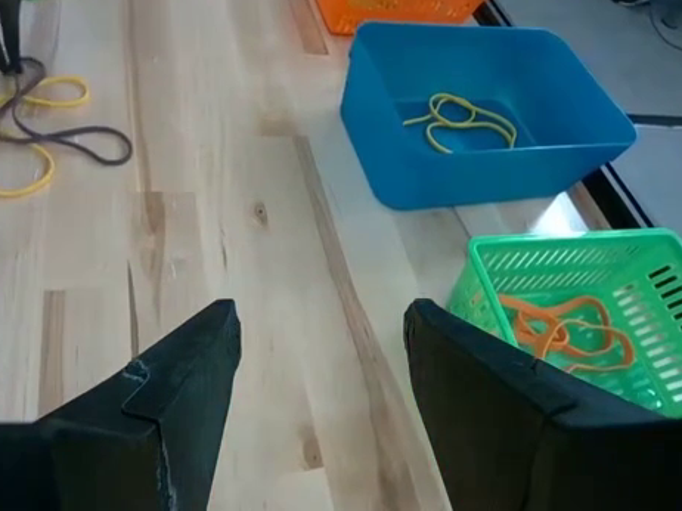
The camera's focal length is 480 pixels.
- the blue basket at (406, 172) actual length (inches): 8
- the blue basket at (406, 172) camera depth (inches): 12
